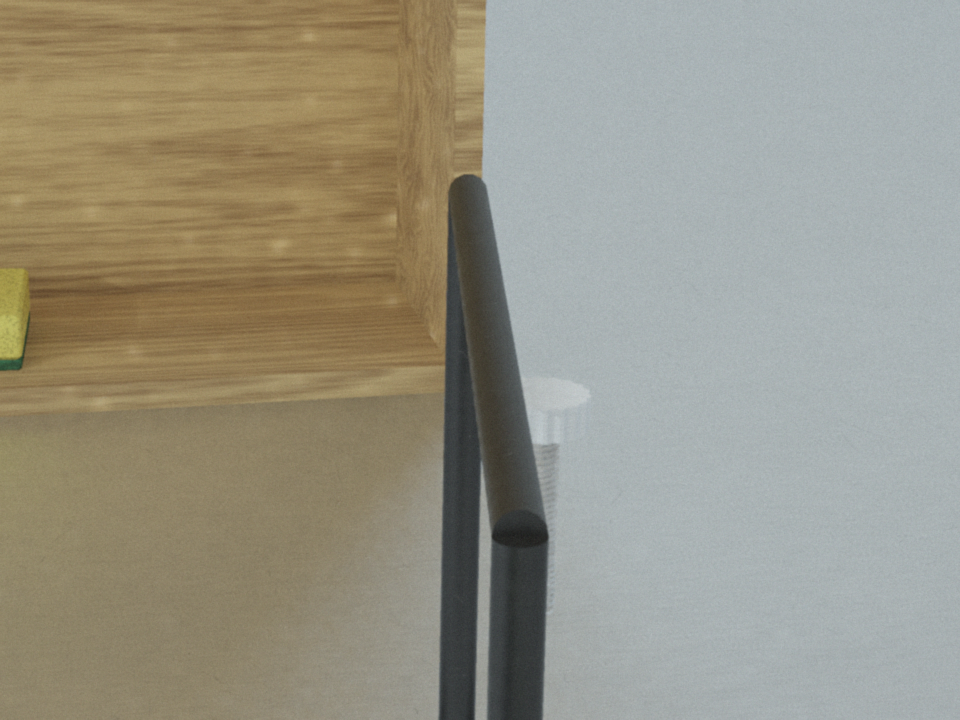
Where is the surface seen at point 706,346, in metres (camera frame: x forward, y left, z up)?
(1.515, -0.130, 0.008)

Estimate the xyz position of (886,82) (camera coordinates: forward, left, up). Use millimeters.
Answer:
(2168, -333, 227)

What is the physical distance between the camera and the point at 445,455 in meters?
0.957

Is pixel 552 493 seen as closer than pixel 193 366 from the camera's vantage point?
Yes

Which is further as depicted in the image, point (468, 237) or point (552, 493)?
point (468, 237)

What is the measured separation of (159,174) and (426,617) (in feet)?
1.478

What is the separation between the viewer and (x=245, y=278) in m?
1.547

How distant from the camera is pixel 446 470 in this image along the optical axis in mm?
958

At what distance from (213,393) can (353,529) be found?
186 millimetres

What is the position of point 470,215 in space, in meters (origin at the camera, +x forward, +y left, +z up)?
(0.876, 0.003, 0.048)

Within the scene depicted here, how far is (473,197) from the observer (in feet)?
2.944

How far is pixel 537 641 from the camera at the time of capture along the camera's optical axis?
2.096ft

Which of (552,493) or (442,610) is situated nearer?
(552,493)

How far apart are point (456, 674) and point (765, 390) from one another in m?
0.503

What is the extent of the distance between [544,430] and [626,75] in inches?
56.87

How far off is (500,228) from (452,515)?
2.585 feet

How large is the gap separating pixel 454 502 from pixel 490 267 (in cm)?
15.9

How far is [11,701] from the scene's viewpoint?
3.509ft

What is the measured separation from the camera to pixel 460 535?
0.963m

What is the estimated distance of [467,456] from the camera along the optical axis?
0.953 meters

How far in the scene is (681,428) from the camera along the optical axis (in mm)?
1387

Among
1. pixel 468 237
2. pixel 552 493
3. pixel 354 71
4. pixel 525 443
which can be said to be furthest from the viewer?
pixel 354 71

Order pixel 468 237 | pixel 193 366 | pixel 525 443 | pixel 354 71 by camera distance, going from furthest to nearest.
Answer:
pixel 354 71
pixel 193 366
pixel 468 237
pixel 525 443
